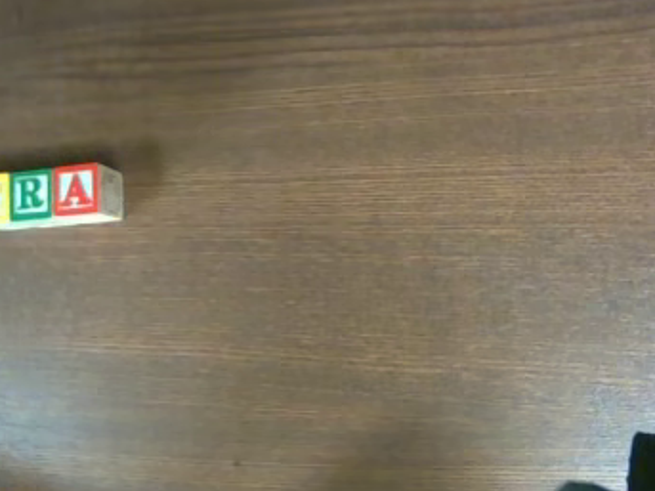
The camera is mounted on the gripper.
The z-distance from the camera to the point at (243, 298) is 36.0 cm.
The point at (109, 4) and the point at (631, 413) differ in depth, and the closer of them is the point at (631, 413).
From the viewpoint of this photo, the point at (394, 102) is 35.7 cm away.
The vector from the point at (272, 213) to the point at (573, 310) has a length of 17.1 cm.
The point at (272, 213) has a depth from the camera of 36.2 cm.
